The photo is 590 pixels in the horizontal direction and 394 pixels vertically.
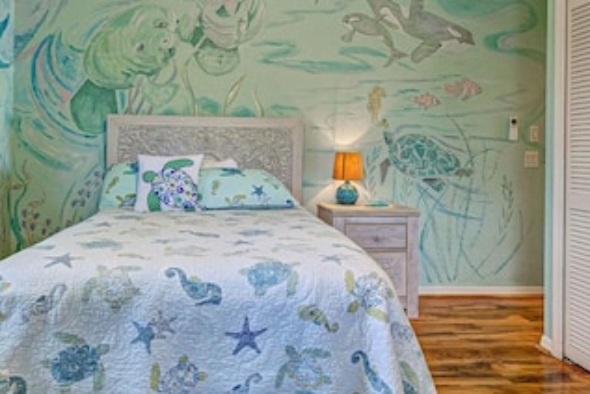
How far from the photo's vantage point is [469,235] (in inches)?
165

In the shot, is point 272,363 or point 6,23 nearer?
point 272,363

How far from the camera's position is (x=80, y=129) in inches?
142

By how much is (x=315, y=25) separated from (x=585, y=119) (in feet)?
6.04

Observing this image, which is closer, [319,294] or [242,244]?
[319,294]

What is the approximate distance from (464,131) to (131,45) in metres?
2.42

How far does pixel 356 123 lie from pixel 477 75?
941mm

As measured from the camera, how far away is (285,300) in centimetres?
149

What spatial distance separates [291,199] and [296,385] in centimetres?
184

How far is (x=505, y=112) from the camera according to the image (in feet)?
13.8

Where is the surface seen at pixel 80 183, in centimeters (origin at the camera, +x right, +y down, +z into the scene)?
(-145, -9, 360)

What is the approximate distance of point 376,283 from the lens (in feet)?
5.12

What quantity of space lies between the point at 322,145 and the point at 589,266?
179cm

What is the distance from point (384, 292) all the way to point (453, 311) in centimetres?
240

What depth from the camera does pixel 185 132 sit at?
3634 millimetres

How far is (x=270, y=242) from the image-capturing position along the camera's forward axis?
6.11 ft

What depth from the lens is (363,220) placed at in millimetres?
3542

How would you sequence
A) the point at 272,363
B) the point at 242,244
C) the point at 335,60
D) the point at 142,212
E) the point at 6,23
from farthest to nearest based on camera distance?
the point at 335,60 → the point at 6,23 → the point at 142,212 → the point at 242,244 → the point at 272,363

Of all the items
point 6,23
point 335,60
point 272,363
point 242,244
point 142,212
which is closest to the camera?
point 272,363

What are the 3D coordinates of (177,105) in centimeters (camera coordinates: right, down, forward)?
(-81, -62, 371)

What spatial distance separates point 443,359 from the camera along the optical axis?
2.85 meters

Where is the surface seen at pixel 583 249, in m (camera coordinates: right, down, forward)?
(1.35, 0.26, 2.84)

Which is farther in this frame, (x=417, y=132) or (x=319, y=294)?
(x=417, y=132)
